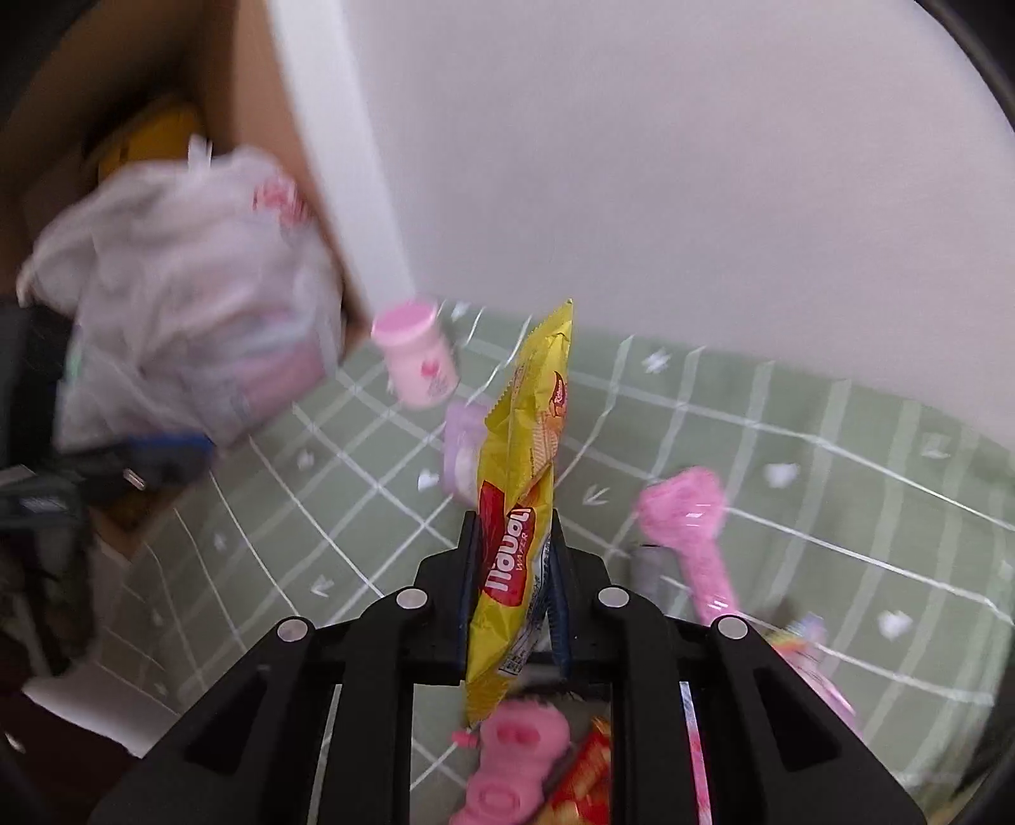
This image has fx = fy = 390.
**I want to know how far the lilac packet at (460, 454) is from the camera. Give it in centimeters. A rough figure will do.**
22 centimeters

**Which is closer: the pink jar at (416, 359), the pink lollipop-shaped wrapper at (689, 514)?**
the pink lollipop-shaped wrapper

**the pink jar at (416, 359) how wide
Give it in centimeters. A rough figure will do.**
5 centimeters

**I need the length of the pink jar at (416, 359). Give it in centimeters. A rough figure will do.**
8 centimeters

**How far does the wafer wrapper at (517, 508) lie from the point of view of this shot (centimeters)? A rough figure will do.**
9 centimeters

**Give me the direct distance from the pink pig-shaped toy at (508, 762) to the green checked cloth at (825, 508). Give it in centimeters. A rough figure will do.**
19 centimeters

